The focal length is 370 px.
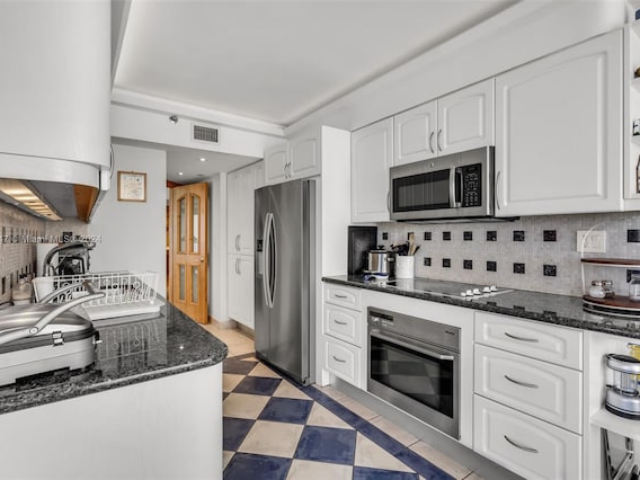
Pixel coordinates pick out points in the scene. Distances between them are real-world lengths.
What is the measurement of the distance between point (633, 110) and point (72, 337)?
228 centimetres

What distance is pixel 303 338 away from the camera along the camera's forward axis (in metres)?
3.00

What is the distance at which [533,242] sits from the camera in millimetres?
2215

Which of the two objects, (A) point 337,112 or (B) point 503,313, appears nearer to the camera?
(B) point 503,313

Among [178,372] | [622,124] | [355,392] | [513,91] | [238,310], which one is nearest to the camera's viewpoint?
[178,372]

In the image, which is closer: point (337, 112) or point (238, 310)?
point (337, 112)

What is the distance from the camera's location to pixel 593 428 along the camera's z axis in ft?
4.86

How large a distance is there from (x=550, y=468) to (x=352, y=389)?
144cm

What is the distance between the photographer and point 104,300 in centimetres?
167

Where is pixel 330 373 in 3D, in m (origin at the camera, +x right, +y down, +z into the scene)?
(0.09, 1.08, 2.99)

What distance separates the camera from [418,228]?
2929mm

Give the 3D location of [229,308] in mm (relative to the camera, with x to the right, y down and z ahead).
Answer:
(-1171, 879, 4751)

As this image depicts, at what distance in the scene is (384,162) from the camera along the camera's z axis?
2.80 m

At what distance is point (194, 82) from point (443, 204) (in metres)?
2.12

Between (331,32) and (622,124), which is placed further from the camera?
(331,32)

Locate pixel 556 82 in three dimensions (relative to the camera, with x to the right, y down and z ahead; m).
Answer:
(1.17, -0.78, 1.83)

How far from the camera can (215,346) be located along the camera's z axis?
117cm

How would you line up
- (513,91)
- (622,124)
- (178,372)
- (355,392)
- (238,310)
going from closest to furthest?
(178,372) → (622,124) → (513,91) → (355,392) → (238,310)

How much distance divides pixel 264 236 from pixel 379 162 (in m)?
1.24

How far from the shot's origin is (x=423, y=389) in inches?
85.4

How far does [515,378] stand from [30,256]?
2.71 meters

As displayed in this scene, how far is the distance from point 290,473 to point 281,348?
4.42 feet

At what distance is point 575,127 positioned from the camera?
1770mm
